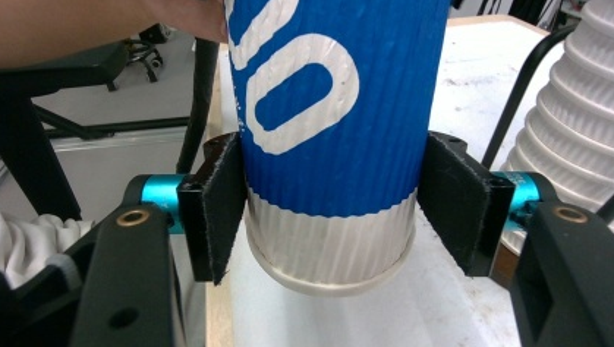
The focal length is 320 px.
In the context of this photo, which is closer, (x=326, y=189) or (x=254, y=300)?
(x=326, y=189)

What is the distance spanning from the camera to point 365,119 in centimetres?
7.8

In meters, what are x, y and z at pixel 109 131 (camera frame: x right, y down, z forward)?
(-0.857, -0.184, 1.369)

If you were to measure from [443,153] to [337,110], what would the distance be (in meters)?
0.035

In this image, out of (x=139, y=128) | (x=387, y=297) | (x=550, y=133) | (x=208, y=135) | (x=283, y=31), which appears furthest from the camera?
(x=139, y=128)

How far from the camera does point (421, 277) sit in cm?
20.1

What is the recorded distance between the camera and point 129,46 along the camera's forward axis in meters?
1.845

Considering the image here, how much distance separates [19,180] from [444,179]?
1.692ft

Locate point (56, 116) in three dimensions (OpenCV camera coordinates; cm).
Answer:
(-102.7, -23.4, 129.1)

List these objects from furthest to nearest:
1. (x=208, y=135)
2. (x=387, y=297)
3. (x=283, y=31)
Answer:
(x=208, y=135), (x=387, y=297), (x=283, y=31)

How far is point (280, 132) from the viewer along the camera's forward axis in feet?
0.270

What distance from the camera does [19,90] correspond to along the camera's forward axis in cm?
33.3

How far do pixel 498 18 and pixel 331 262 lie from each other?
0.658m

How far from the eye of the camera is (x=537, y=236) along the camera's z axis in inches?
2.62

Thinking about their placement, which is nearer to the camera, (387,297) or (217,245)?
(217,245)

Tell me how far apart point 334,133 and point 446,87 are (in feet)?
1.170

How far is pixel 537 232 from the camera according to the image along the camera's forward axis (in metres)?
0.067

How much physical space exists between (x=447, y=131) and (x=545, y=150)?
15.7 centimetres

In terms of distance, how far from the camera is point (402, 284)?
19.8 cm

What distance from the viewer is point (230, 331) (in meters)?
0.180

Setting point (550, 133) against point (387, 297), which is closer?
point (550, 133)

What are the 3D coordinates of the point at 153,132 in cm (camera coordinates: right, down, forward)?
(-67.2, -17.9, 138.6)

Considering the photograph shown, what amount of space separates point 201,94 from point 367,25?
0.283 m
